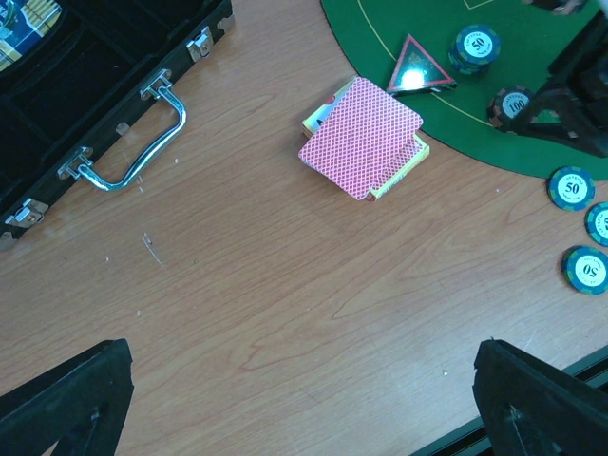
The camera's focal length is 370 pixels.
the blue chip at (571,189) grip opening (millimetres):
41
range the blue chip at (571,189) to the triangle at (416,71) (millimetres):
172
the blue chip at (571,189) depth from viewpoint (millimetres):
323
